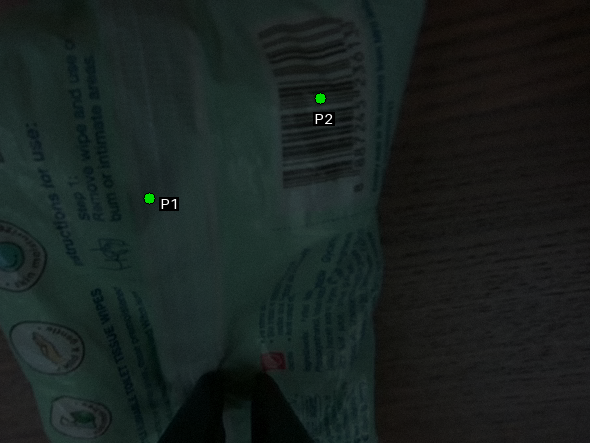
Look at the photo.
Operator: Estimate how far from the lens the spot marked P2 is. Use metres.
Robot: Approximately 0.065 m.
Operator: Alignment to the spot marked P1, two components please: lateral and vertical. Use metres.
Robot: Adjust 0.014 m to the left and 0.048 m up.
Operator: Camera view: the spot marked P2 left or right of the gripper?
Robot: It's right for the spot marked P2.
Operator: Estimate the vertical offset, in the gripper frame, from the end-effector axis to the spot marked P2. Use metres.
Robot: Looks like 0.063 m up.
